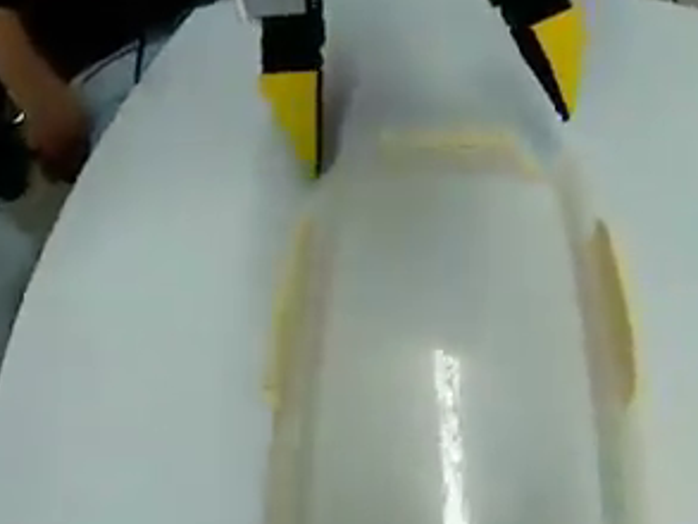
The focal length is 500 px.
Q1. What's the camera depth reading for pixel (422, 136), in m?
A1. Maybe 0.231 m.

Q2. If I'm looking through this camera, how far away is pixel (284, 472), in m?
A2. Close to 0.144 m.

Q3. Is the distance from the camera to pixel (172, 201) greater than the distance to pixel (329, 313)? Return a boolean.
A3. True

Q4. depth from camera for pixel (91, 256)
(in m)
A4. The depth is 0.220 m.

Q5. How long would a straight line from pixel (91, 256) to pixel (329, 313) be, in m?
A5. 0.128 m or so.

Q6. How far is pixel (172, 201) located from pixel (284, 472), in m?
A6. Estimated: 0.144 m.

